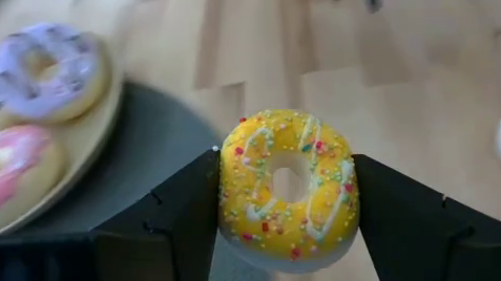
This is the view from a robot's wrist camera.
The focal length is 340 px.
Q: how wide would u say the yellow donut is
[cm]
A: 3.8 cm.
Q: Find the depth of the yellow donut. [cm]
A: 8.5 cm.
